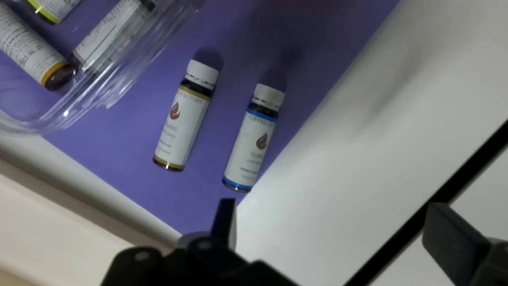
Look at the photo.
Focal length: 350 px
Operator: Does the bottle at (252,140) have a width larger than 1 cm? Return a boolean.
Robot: true
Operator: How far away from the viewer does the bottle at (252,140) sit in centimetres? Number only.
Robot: 24.8
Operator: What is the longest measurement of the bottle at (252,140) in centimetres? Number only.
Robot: 7.7
